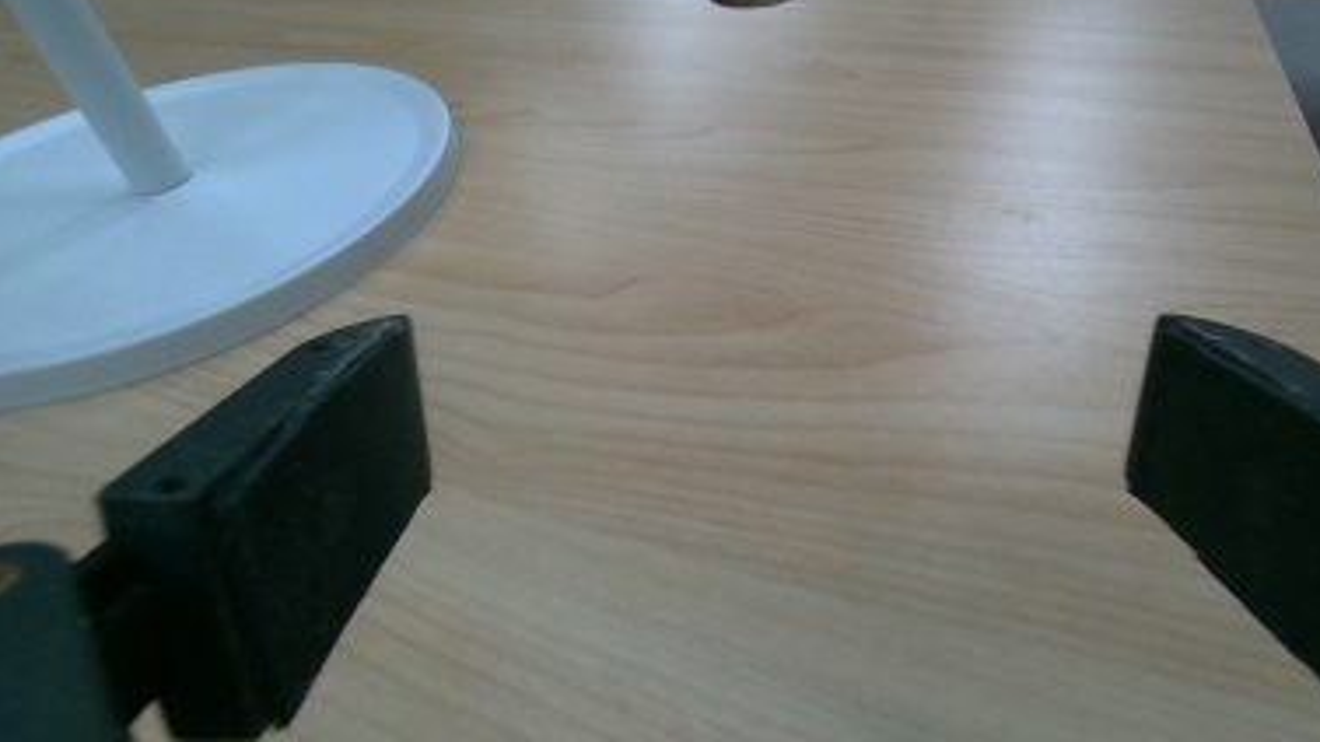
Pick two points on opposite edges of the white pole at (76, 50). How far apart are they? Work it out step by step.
Actual span ≈ 2.0 cm
Endpoints: (50, 67), (106, 32)
Span in pixels = √((106 − 50)² + (67 − 32)²) = 66 px
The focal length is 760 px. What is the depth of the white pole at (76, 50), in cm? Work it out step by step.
Depth = focal length × actual span / span in pixels = 760 × 2.0 / 66 = 23.0 cm
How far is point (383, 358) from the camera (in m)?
0.083
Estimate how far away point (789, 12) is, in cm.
39.9
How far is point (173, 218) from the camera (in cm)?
25.7
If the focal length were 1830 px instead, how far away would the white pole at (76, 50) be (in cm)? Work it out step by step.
Depth = focal length × actual span / span in pixels = 1830 × 2.0 / 66 = 55.5 cm
